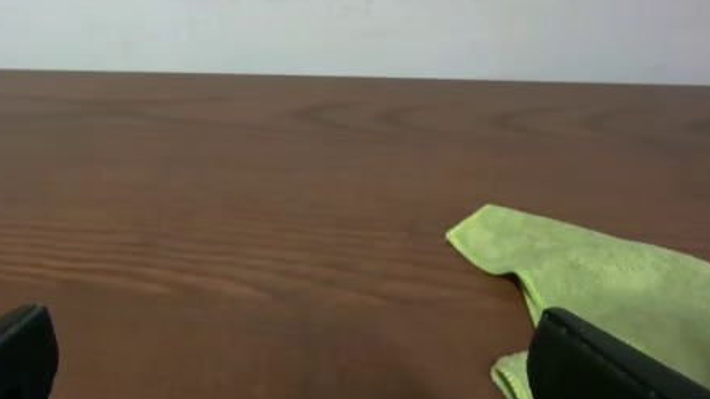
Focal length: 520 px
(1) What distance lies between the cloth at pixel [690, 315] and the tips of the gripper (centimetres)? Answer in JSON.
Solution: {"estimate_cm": 31.6}
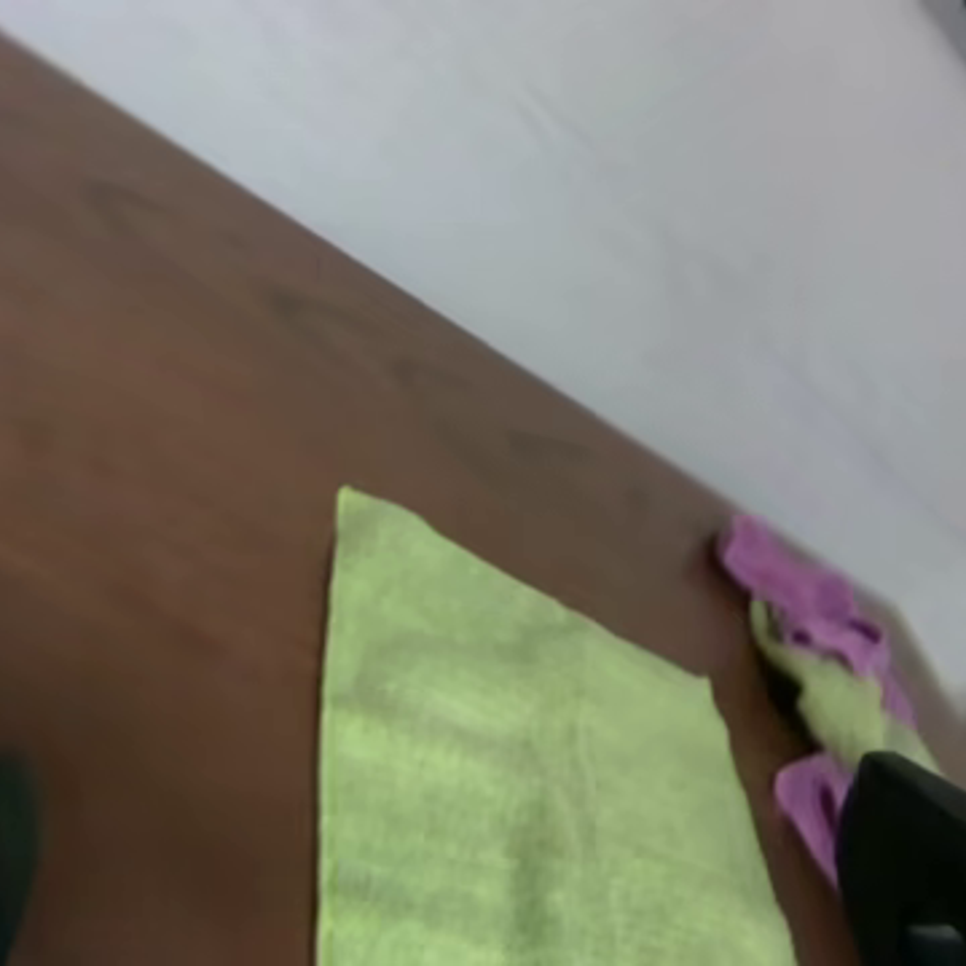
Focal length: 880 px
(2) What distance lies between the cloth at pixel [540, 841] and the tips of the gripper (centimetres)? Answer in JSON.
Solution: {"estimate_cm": 31.6}
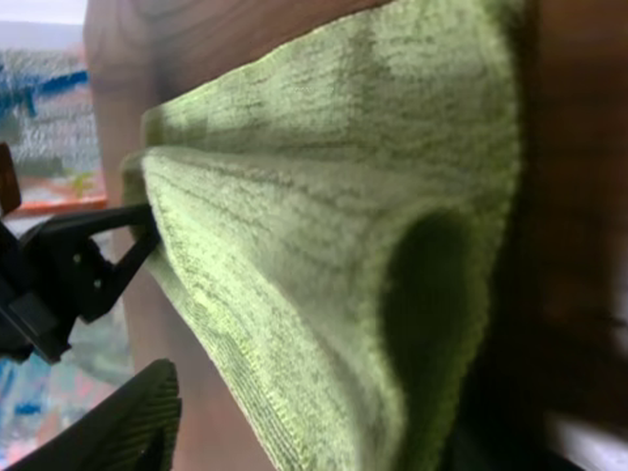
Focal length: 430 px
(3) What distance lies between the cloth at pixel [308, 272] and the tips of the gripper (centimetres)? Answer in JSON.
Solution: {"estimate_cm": 2.9}
